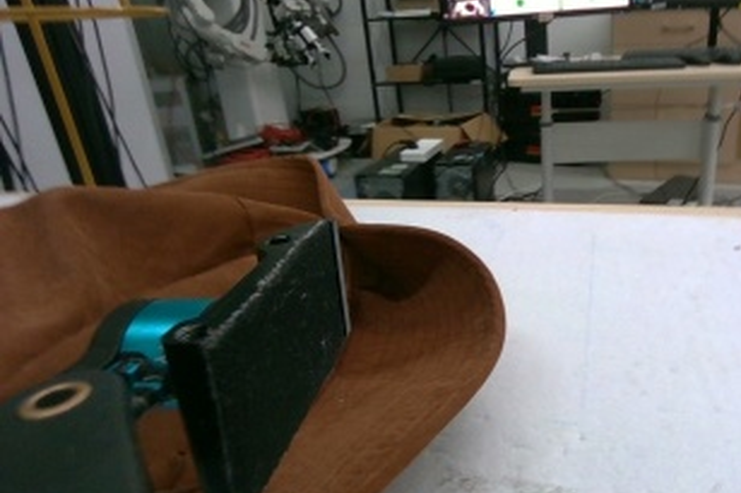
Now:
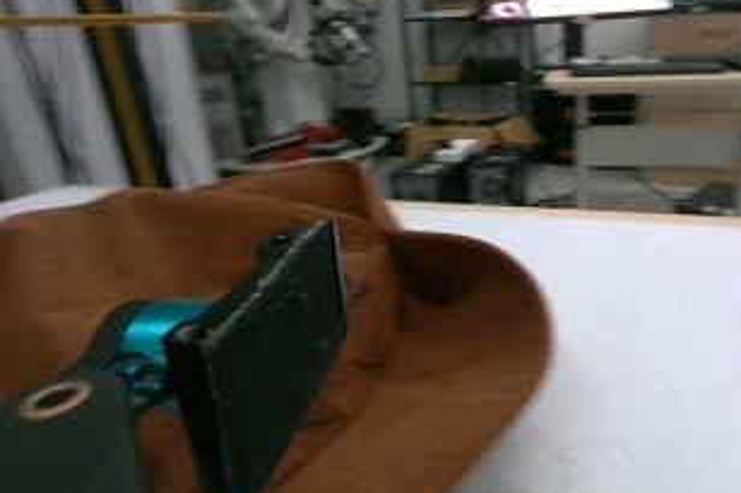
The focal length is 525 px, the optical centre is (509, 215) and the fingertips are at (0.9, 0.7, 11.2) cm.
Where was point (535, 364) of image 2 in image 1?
[488, 351]
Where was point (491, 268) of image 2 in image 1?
[447, 259]
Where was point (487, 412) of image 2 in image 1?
[438, 400]
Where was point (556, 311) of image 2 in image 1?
[512, 300]
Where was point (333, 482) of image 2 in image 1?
[284, 476]
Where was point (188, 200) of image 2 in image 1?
[127, 198]
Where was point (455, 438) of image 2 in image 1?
[406, 427]
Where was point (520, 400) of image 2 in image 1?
[473, 387]
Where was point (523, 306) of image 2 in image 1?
[478, 296]
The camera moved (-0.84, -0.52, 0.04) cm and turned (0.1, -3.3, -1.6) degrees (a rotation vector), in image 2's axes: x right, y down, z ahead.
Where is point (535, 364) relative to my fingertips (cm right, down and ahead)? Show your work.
Match in image 1: (488, 351)
Lens distortion: small
Corrected for the turn = (488, 351) rotated by (-0.1, 3.3, 1.6) degrees = (514, 352)
Disparity in x = 514 - 535 = -21 px
Pixels from centre = 514 - 509 = 5 px
Depth = (focal length * move right - pixels from centre * move ahead) / disparity = (525 * (-0.84) - 5 * 0.04) / (-21) = (-441 - 0.2) / (-21) = -441.2 / (-21) = 21.0 cm
Right of the camera = (x - centre x) * depth / focal length = (535 - 509) * 21.0 / 525 = 1.0 cm
Down from the camera = (y - centre y) * depth / focal length = (364 - 215) * 21.0 / 525 = 6.0 cm
From the fingertips = (right, down, depth) - fingertips = (1.0, 6.0, 21.0) - (0.9, 0.7, 11.2) = (0.1, 5.3, 9.8) cm
Would closing now pinch that exact spot? no
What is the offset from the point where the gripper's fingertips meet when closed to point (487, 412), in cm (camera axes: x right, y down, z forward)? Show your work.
Match in image 1: (438, 400)
Lens distortion: small
Corrected for the turn = (438, 400) rotated by (-0.1, 3.3, 1.6) degrees = (463, 398)
Disparity in x = 463 - 487 = -24 px
Pixels from centre = 463 - 509 = -46 px
Depth = (focal length * move right - pixels from centre * move ahead) / disparity = (525 * (-0.84) - (-46) * 0.04) / (-24) = (-441 - (-1.84)) / (-24) = -439.16 / (-24) = 18.3 cm
Right of the camera = (x - centre x) * depth / focal length = (487 - 509) * 18.3 / 525 = -0.8 cm
Down from the camera = (y - centre y) * depth / focal length = (412 - 215) * 18.3 / 525 = 6.9 cm
From the fingertips = (right, down, depth) - fingertips = (-0.8, 6.9, 18.3) - (0.9, 0.7, 11.2) = (-1.7, 6.2, 7.1) cm
Would closing now pinch that exact spot? no
